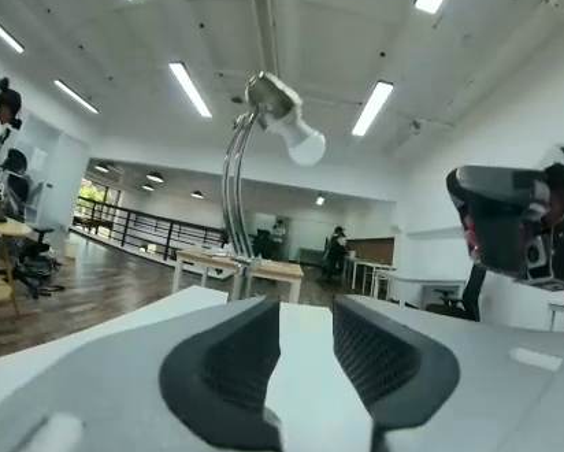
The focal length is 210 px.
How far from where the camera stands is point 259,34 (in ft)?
6.280

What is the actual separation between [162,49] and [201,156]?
229.8 centimetres

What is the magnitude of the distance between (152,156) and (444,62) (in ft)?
18.863

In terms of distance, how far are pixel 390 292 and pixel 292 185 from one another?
10.476ft

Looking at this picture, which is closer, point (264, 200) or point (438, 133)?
point (438, 133)

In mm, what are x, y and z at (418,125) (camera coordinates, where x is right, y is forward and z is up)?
(1961, 2362, 1411)

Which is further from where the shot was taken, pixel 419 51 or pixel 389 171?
pixel 389 171

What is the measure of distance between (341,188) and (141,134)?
196.75 inches

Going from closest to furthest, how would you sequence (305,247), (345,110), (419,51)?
1. (419,51)
2. (345,110)
3. (305,247)

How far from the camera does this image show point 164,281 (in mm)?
3256

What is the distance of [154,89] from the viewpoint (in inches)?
141.05

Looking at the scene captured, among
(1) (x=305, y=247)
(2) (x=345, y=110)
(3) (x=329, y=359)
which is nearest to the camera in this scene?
(3) (x=329, y=359)

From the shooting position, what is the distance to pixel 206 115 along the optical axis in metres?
3.059

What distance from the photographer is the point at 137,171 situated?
192.12 inches

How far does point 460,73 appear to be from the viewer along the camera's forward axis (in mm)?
1598

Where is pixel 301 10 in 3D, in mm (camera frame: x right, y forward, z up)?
(168, 1543, 2375)

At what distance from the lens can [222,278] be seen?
4.150m

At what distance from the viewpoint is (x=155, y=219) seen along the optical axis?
4.479 metres

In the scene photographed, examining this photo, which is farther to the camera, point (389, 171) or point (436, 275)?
point (389, 171)

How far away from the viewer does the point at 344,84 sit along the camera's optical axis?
2.562 metres

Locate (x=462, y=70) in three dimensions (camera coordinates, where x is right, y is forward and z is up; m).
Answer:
(2.237, 1.550, 1.874)

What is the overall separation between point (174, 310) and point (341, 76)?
3247mm

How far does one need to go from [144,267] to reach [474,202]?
15.032 ft
